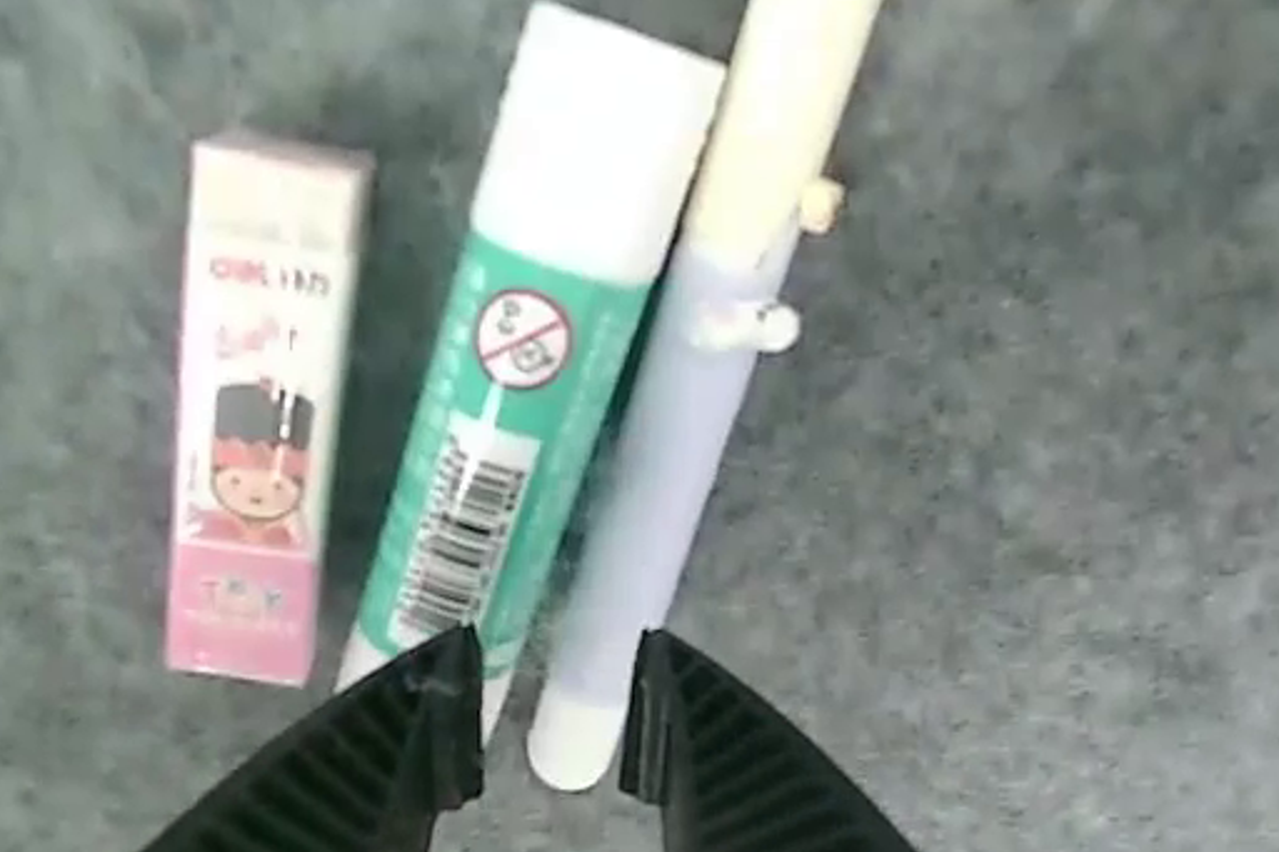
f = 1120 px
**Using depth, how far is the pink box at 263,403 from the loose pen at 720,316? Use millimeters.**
50 mm

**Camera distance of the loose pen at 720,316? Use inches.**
4.9 in

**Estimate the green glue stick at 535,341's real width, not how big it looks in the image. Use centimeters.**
2.0 cm

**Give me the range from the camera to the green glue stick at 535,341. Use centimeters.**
11.7 cm

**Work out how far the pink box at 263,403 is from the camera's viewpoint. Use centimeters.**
12.0 cm

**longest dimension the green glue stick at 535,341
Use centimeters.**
7.0 cm

